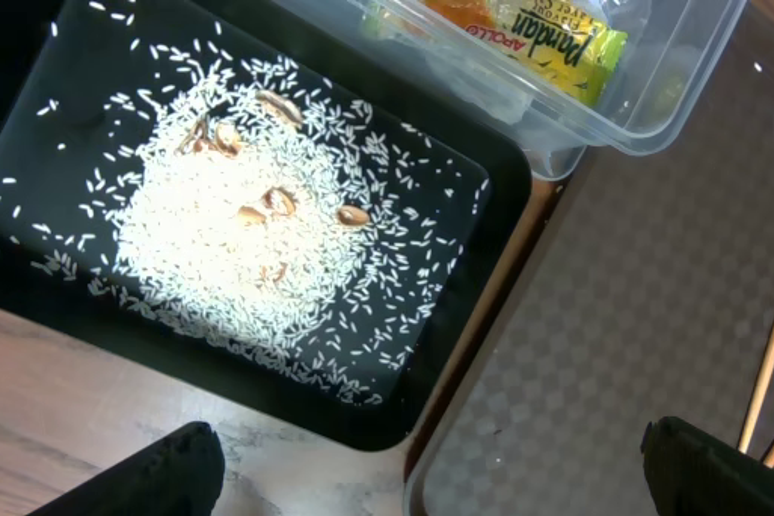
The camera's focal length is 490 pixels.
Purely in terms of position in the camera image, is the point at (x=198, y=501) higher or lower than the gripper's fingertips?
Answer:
lower
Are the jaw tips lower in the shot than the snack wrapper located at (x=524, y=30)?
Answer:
yes
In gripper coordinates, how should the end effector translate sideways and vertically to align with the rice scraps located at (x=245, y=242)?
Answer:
0.104 meters to the left, 0.035 meters down
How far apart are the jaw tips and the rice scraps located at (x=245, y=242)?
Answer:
about 0.217 meters
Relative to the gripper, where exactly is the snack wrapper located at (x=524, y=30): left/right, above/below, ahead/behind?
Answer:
0.052 meters to the right, 0.074 meters up, 0.222 meters forward
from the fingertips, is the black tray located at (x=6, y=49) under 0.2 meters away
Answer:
no
